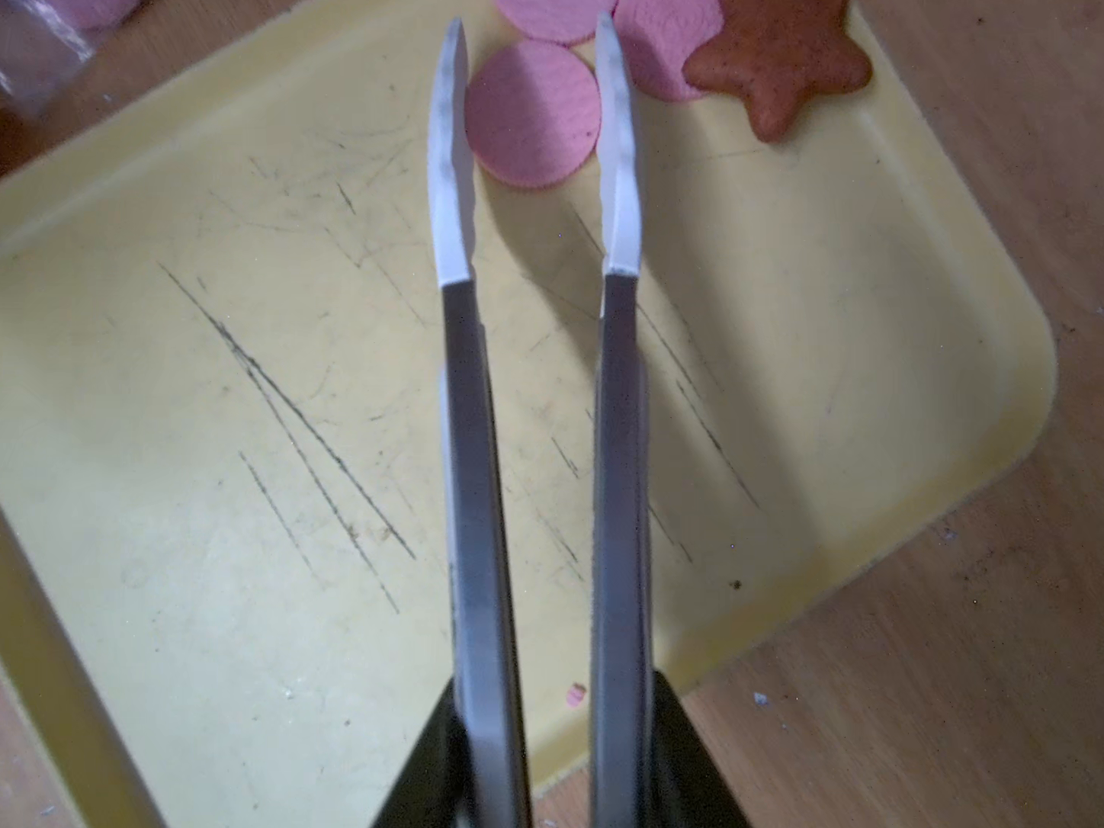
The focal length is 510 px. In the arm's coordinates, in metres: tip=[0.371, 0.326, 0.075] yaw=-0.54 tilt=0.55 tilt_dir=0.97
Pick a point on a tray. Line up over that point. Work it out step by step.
Tray: at (200, 511)
Going straight down, the gripper lands at: (538, 605)
Gap right in the image ≈ -0.104 m
Gap up in the image ≈ 0.025 m
Image right, in the arm's axes = (cos(yaw), sin(yaw)) = (cos(-0.54), sin(-0.54)) = (0.858, -0.514)
Image up, in the arm's axes = (-sin(yaw), cos(yaw)) = (0.514, 0.858)
Move = gap right × image right + gap up × image up = -0.104 × (0.858, -0.514) + 0.025 × (0.514, 0.858) = (-0.076, 0.075) m
Target = tip + move = (0.371, 0.326) + (-0.076, 0.075) = (0.295, 0.401) m
Length of the move = √((-0.076)² + 0.075²) = 0.107 m
Lined up before the move (within 0.02 m)? 0.107 ≥ 0.02, so no
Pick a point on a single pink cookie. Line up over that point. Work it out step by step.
Single pink cookie: at (534, 117)
Going straight down, the gripper lands at: (538, 605)
Gap right in the image ≈ -0.004 m
Gap up in the image ≈ 0.141 m
Image right, in the arm's axes = (cos(yaw), sin(yaw)) = (cos(-0.54), sin(-0.54)) = (0.858, -0.514)
Image up, in the arm's axes = (-sin(yaw), cos(yaw)) = (0.514, 0.858)
Move = gap right × image right + gap up × image up = -0.004 × (0.858, -0.514) + 0.141 × (0.514, 0.858) = (0.069, 0.123) m
Target = tip + move = (0.371, 0.326) + (0.069, 0.123) = (0.440, 0.449) m
Length of the move = √(0.069² + 0.123²) = 0.141 m
Lined up before the move (within 0.02 m)? 0.141 ≥ 0.02, so no
